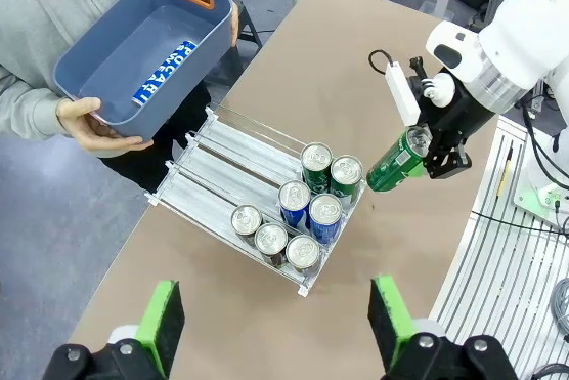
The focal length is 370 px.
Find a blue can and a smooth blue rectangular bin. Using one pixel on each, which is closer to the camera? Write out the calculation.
Blue can: at (326, 205), depth ≈ 56.1 cm
Smooth blue rectangular bin: at (163, 12), depth ≈ 63.9 cm
Depths: 56.1 < 63.9
Closer to the camera: blue can
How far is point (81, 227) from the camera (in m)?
1.743
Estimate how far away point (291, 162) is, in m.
0.749
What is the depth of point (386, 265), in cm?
65.0
